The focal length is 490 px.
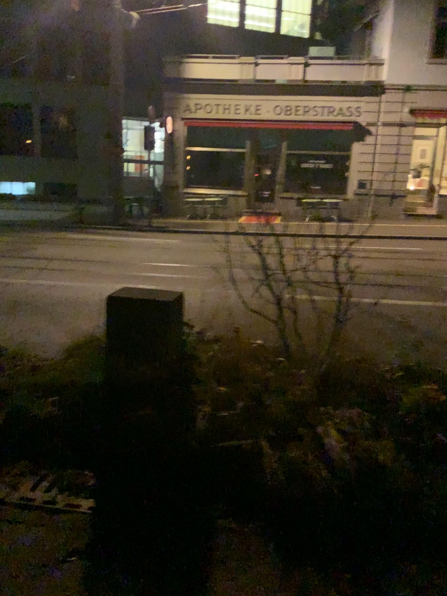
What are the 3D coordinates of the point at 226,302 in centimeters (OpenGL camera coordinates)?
(2, -7, -297)

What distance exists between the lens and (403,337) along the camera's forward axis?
9.75ft

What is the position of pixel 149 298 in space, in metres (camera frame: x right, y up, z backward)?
(-0.44, -0.04, -2.95)

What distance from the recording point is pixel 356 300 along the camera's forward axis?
9.75ft

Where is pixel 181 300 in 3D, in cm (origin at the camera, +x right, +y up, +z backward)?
(-25, -5, -301)

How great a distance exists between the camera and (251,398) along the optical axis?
2.78 meters

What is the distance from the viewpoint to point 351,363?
9.77ft

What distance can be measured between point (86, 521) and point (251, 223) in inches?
64.1

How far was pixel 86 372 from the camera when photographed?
118 inches

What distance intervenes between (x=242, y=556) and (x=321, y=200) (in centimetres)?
198

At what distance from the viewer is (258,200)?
3.05 meters

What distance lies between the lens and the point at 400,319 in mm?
2990

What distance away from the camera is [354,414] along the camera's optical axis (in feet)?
8.44

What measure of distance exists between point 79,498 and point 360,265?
2098mm

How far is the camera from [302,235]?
2656mm
